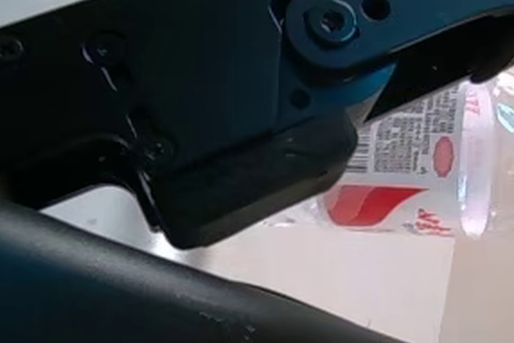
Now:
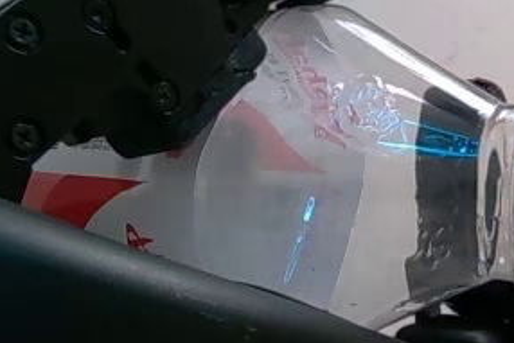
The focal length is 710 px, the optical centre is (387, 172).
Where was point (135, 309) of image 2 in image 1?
on the gripper
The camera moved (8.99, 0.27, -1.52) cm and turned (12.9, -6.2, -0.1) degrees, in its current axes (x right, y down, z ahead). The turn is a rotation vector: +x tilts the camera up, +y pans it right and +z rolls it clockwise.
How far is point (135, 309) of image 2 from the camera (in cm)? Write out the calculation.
In image 1: it moves with the camera, so can't triangulate
Estimated depth ≈ 5.9 cm
